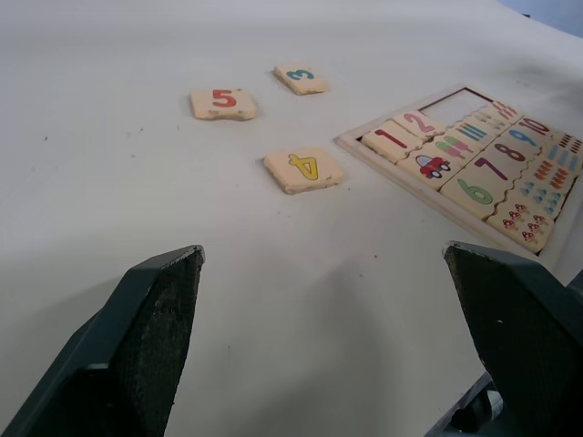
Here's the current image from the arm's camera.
- Tell me which of the spot at pixel (493, 114) and the spot at pixel (149, 146) sits nearer to the lens.
- the spot at pixel (149, 146)
- How far back from the lens is the spot at pixel (496, 207)?
- 19.6 centimetres
- The spot at pixel (178, 300) is less than 3 centimetres from camera, true?
- no
- The spot at pixel (493, 346) vs the spot at pixel (404, 105), which is nearer the lens?
- the spot at pixel (493, 346)
- What's the camera depth reading for the spot at pixel (168, 401)?
- 7.3 centimetres
